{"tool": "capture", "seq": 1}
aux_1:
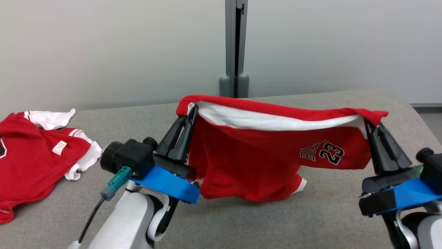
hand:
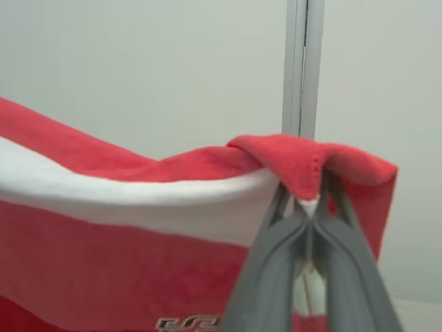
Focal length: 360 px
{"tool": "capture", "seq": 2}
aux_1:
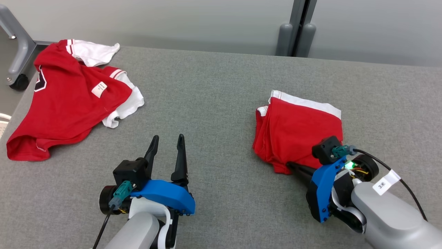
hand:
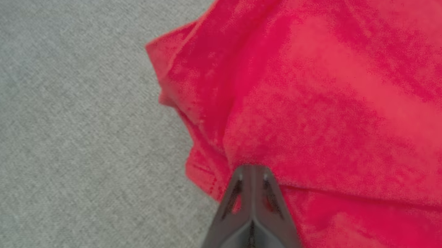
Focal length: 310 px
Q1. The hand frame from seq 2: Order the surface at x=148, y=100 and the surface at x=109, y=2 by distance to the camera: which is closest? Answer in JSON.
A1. {"result": "surface at x=148, y=100"}

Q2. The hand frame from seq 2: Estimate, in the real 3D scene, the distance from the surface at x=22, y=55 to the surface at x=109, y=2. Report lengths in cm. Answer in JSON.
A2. {"result_cm": 5.8}

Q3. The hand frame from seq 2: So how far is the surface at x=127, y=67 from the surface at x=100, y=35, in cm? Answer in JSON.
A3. {"result_cm": 3.1}

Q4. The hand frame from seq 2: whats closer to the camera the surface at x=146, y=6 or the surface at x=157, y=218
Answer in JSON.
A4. {"result": "surface at x=157, y=218"}

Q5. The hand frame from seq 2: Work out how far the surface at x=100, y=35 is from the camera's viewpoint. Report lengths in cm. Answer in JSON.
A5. {"result_cm": 18.3}

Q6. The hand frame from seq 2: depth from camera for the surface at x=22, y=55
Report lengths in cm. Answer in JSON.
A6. {"result_cm": 18.8}

